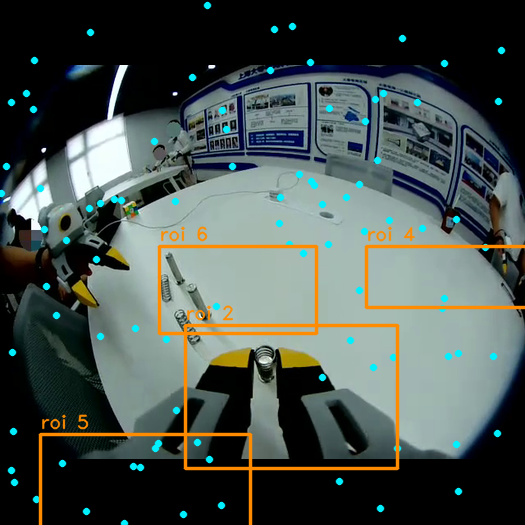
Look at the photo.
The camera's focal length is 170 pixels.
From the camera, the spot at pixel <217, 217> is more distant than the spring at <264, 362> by 32.2 centimetres.
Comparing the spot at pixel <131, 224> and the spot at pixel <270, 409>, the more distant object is the spot at pixel <131, 224>.
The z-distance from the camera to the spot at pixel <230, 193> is 58.6 centimetres.
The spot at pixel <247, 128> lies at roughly 207.5 centimetres from the camera.
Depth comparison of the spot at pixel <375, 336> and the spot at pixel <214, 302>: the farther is the spot at pixel <214, 302>.
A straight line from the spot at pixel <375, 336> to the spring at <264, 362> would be 16.1 centimetres long.
